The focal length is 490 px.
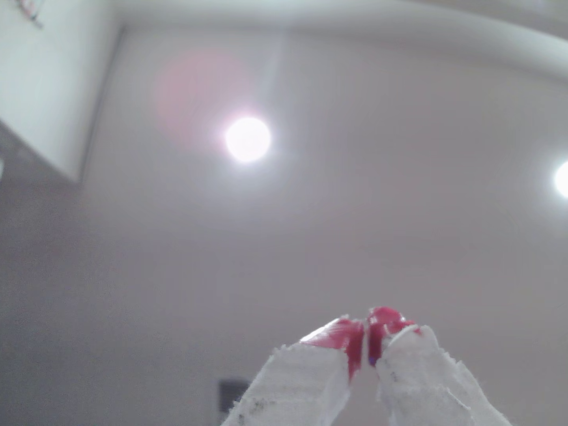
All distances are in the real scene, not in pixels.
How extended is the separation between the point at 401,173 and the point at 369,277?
33.9 cm

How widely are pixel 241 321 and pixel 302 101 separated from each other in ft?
2.315

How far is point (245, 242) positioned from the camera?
1413 mm

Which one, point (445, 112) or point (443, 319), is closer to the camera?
point (443, 319)

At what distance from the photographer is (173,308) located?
1363 millimetres

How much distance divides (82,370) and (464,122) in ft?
4.860

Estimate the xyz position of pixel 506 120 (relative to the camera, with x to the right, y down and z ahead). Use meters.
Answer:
(0.772, -0.331, 1.533)

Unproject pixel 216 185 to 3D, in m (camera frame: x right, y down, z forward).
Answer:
(-0.203, -0.081, 1.449)

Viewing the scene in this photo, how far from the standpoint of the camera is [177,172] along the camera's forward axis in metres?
1.455

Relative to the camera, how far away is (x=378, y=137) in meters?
1.498

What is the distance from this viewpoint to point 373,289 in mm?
1390

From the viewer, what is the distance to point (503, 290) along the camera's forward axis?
4.578 ft

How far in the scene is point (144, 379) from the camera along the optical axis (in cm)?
131.0

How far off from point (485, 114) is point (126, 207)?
4.021 feet

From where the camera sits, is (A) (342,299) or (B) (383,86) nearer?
(A) (342,299)

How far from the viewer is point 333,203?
144.6cm

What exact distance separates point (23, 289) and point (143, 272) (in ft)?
1.509

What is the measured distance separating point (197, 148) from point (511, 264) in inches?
41.67

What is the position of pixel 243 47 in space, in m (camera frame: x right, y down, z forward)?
(-0.143, -0.562, 1.560)

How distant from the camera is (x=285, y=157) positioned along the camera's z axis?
4.838 ft
